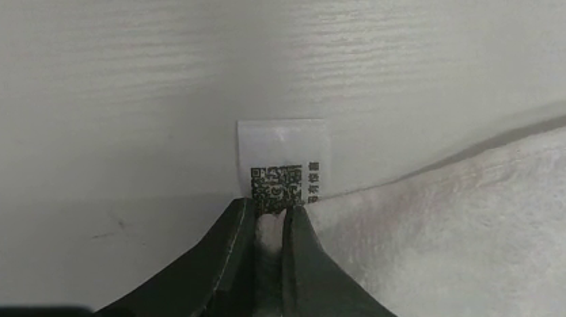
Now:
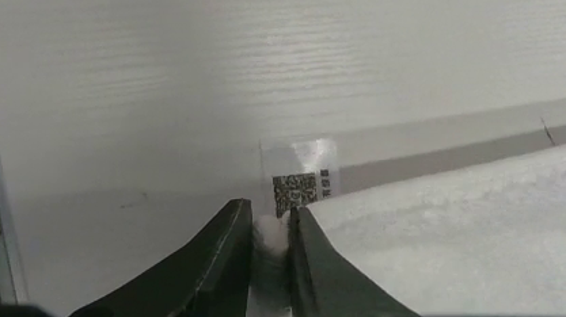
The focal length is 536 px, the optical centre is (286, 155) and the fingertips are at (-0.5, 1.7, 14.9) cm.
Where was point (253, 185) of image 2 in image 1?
[229, 179]
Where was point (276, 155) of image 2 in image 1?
[255, 142]
